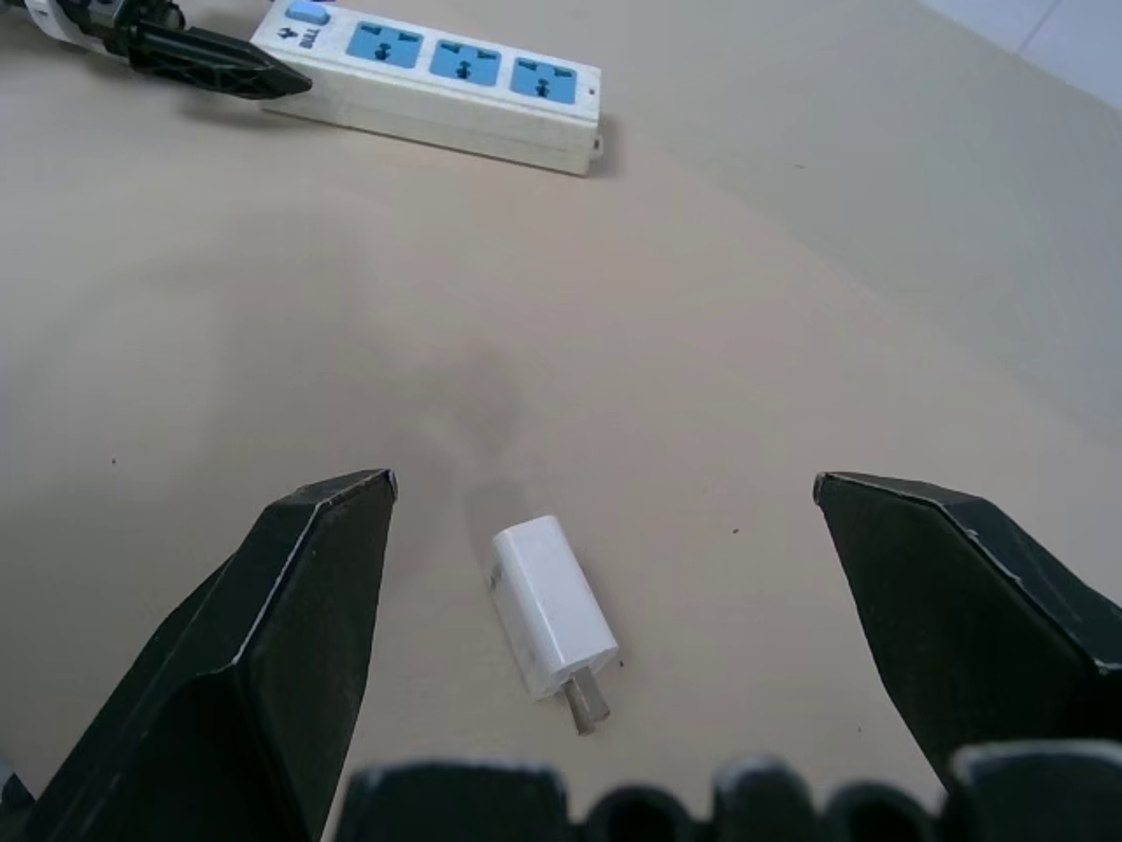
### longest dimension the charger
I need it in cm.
That's around 6.7cm.

